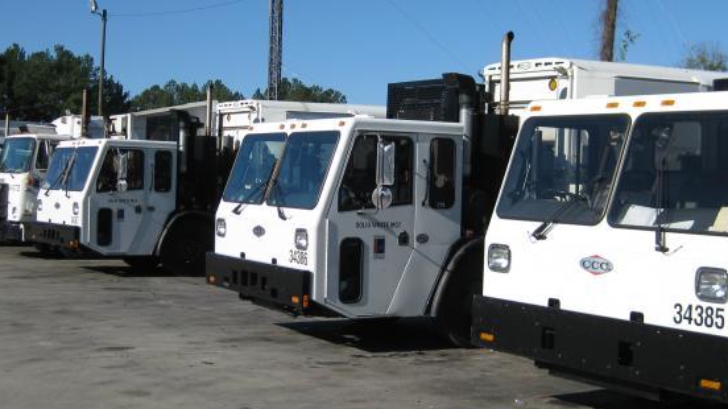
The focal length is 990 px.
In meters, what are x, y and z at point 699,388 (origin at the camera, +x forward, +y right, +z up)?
(6.29, 2.14, -1.17)

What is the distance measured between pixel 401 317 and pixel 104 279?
777cm

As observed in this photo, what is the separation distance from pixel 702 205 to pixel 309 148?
487cm

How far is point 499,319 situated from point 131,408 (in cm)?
292

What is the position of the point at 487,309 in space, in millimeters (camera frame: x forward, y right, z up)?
(7769, 966, -822)

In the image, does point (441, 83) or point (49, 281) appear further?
point (49, 281)

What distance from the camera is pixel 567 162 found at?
297 inches

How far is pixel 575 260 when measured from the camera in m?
7.19

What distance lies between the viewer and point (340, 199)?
10106mm

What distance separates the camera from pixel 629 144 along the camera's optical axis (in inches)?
280

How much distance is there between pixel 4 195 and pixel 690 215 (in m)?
16.5

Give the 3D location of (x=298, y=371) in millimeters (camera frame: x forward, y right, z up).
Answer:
(9352, -614, -1570)

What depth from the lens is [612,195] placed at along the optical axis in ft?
23.3

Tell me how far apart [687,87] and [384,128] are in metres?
4.65

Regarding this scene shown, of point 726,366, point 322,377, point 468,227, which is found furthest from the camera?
point 468,227

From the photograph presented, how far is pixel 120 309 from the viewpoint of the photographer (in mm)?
13162

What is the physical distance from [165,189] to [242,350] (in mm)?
7095

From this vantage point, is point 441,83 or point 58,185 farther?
point 58,185

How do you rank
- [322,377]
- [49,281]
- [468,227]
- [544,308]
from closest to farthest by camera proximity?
[544,308] < [322,377] < [468,227] < [49,281]

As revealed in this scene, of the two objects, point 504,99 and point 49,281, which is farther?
point 49,281

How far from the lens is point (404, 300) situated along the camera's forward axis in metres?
10.5

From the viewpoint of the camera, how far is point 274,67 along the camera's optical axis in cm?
2803

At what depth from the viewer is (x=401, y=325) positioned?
12.7 m
